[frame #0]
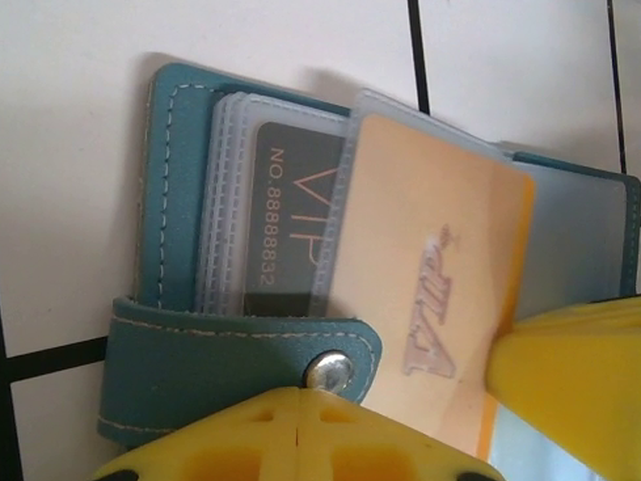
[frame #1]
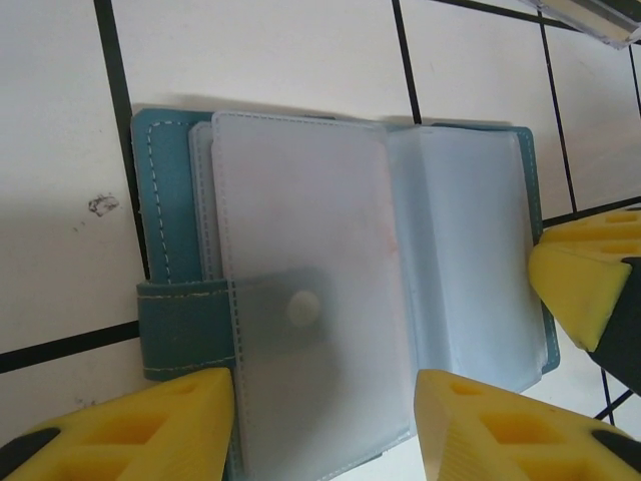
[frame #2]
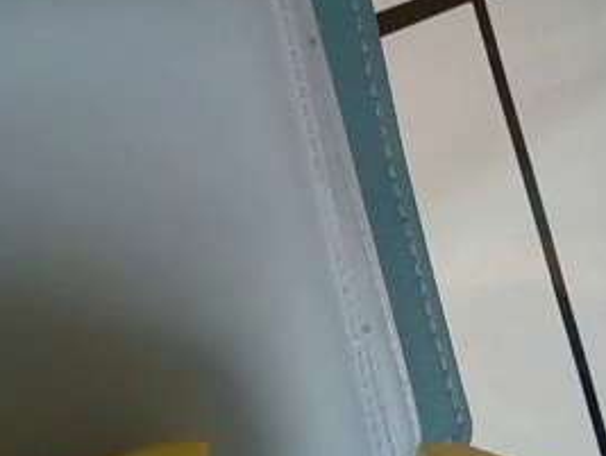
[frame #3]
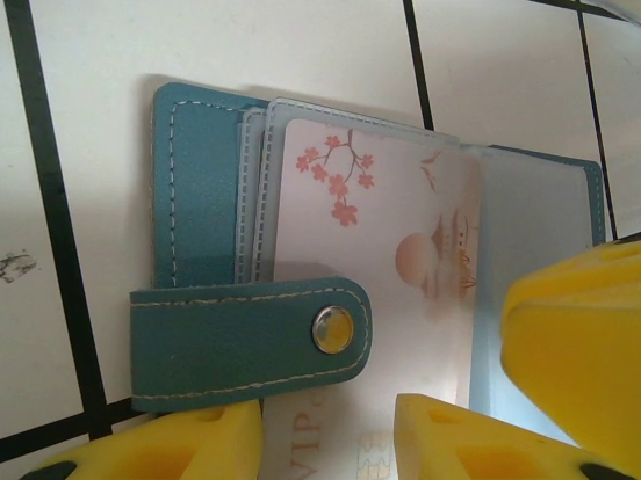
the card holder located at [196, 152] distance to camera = 3.6 inches
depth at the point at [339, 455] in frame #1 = 4.3 inches
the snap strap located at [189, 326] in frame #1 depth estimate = 3.4 inches
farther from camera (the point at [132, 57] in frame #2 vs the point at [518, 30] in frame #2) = The point at [518, 30] in frame #2
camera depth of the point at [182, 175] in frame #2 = 3.9 inches
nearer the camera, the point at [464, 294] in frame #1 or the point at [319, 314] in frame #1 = The point at [319, 314] in frame #1
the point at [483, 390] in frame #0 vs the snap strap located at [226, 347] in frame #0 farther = The point at [483, 390] in frame #0
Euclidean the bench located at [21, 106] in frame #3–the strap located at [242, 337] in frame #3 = 2.2 inches
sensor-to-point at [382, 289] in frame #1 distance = 4.6 inches
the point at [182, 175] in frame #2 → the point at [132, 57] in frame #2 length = 0.6 inches
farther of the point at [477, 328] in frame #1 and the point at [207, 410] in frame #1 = The point at [477, 328] in frame #1
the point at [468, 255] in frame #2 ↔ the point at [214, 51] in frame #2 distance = 2.8 inches
